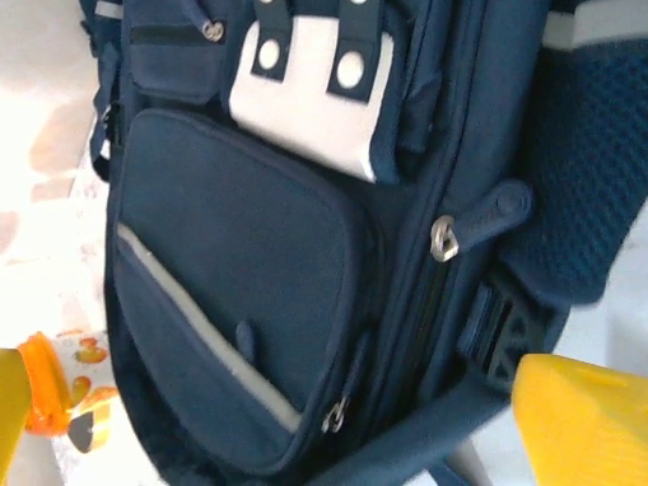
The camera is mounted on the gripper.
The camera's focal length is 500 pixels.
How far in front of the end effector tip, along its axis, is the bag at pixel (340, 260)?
9.9 cm.
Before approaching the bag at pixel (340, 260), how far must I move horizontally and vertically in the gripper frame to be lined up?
Right 2.7 cm, down 3.8 cm.
